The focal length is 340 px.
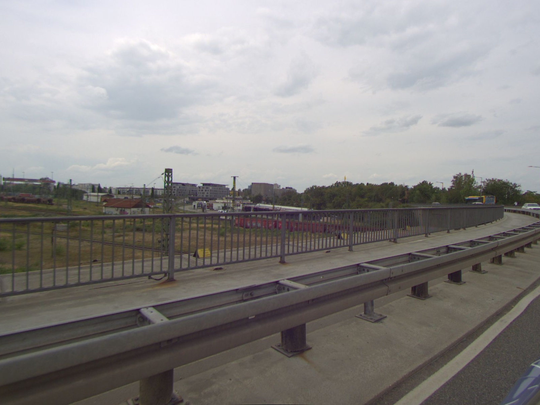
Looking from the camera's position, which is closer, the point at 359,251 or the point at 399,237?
the point at 359,251

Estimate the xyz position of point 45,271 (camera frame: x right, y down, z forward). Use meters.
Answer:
(-23.25, 6.83, 34.98)

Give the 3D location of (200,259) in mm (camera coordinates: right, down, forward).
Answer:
(-9860, 7804, 48140)

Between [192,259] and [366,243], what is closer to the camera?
[366,243]

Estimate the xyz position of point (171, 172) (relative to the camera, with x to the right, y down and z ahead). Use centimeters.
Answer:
(-689, -204, 2347)

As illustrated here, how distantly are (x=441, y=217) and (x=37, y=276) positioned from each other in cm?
3509

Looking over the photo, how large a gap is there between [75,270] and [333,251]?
4035 centimetres

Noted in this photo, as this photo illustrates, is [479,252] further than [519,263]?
No

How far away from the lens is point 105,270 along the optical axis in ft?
131

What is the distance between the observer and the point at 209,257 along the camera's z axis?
170ft

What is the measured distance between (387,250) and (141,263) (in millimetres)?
41366

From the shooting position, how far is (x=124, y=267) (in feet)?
139

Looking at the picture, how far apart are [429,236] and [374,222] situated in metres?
3.61

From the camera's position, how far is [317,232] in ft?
24.2

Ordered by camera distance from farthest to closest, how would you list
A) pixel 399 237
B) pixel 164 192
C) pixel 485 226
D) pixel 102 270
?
pixel 102 270
pixel 164 192
pixel 485 226
pixel 399 237

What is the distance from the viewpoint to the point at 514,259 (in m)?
7.81

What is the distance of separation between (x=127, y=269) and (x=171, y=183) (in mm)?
22590

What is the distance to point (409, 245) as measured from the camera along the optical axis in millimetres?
9266

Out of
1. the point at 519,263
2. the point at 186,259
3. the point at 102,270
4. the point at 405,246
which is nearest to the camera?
the point at 519,263

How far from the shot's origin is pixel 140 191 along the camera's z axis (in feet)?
69.5

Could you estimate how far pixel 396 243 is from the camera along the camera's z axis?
9434 mm

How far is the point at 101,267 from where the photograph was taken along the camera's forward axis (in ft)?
136

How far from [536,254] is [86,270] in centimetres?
4332
